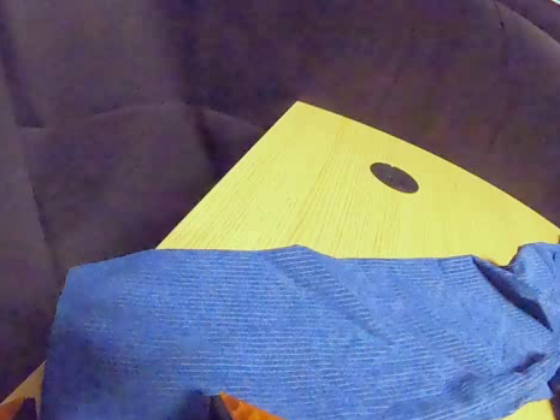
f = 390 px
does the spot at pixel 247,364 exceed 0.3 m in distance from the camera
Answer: nope
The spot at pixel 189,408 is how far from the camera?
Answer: 0.141 m
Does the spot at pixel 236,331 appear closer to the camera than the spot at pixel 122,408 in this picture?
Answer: nope
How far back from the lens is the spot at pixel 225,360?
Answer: 0.165 m
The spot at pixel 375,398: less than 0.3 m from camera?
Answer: yep
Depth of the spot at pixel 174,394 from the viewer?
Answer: 0.145 m
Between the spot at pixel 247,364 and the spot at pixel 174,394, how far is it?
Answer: 0.039 m
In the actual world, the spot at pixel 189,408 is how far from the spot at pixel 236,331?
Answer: 0.050 m
